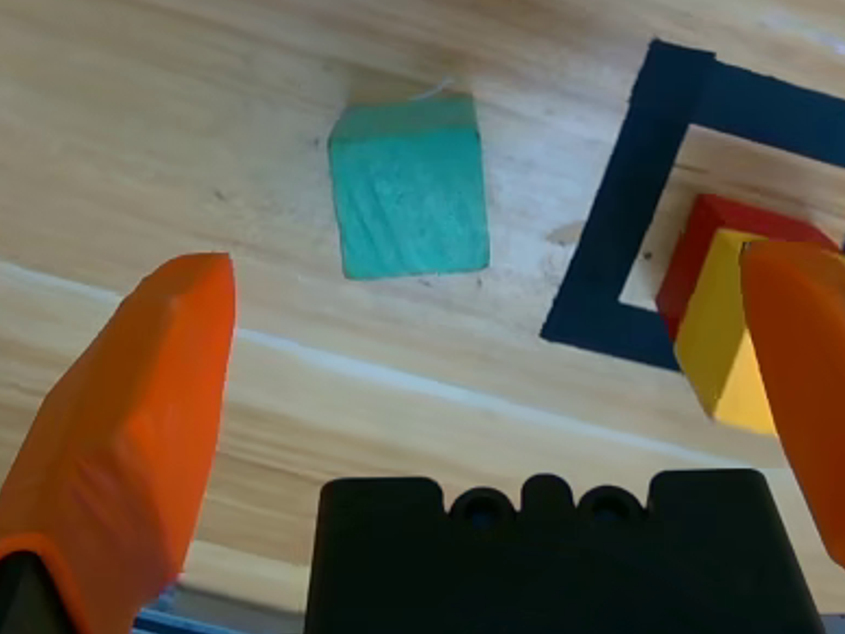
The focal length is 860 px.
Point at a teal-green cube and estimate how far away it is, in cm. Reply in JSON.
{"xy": [406, 160], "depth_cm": 22.5}
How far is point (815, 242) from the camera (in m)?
0.258
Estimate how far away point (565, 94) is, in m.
0.259
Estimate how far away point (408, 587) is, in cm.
7.1
